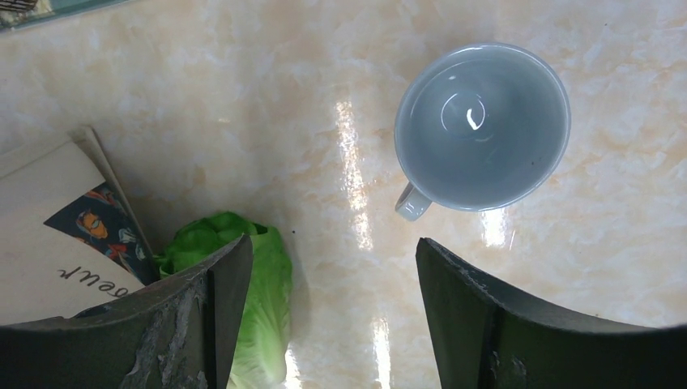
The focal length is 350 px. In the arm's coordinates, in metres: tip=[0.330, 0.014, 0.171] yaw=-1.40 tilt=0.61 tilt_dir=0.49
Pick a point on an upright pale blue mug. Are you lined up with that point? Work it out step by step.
Upright pale blue mug: pixel (481, 125)
Going straight down, the gripper lands at: (376, 168)
Offset right in the picture: about 0.076 m
Offset up in the picture: about 0.040 m
Picture right, in the arm's axes = (cos(yaw), sin(yaw)) = (cos(-1.40), sin(-1.40)) = (0.170, -0.985)
Picture up, in the arm's axes = (-sin(yaw), cos(yaw)) = (0.985, 0.170)
Move = offset right * picture right + offset up * picture up = 0.076 * (0.170, -0.985) + 0.040 * (0.985, 0.170) = (0.052, -0.068) m
Goal = tip + move = (0.330, 0.014) + (0.052, -0.068) = (0.382, -0.054) m
Length of the move = sqrt(0.052^2 + (-0.068)^2) = 0.086 m
Lined up (within 0.02 m)? 0.086 >= 0.02, so no
